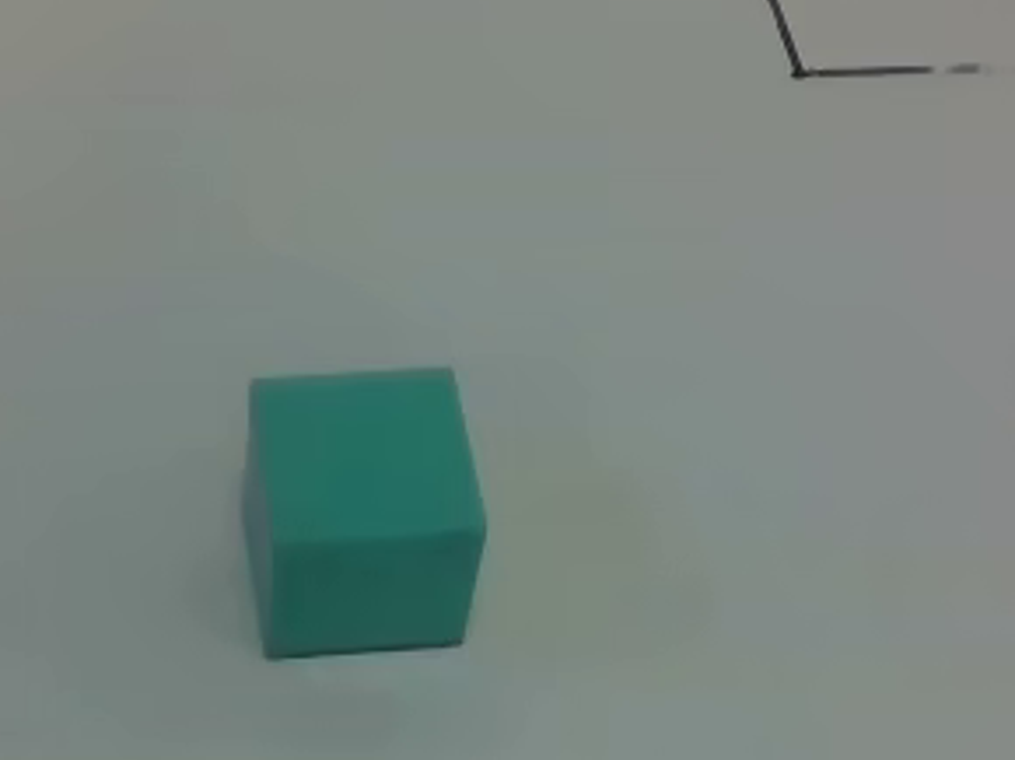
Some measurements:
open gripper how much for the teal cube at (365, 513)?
~4.0 centimetres

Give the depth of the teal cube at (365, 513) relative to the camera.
~34.2 centimetres

